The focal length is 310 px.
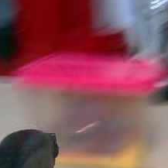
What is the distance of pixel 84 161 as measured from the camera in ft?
0.673

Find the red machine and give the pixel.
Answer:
[34, 5]

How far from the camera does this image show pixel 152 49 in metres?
0.547

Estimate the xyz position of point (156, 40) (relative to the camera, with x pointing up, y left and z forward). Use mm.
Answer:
(70, -117, 498)

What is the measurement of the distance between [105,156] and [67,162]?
26mm

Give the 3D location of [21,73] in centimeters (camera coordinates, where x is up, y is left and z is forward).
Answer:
(0.6, 3.7, 20.0)

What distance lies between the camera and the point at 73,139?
0.666ft

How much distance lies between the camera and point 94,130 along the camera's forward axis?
0.198 meters

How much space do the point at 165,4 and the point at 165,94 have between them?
0.196 m

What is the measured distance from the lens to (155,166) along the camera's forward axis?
0.663 ft

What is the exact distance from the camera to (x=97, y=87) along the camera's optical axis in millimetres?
181

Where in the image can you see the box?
[90,108]

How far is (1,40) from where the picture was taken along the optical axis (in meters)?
0.440

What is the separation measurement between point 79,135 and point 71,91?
31mm

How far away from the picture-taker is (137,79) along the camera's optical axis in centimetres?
18.1
